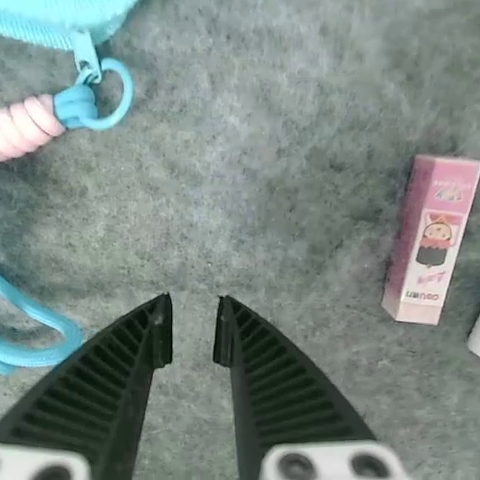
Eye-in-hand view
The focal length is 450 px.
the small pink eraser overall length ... 2 in
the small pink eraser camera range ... 6 in
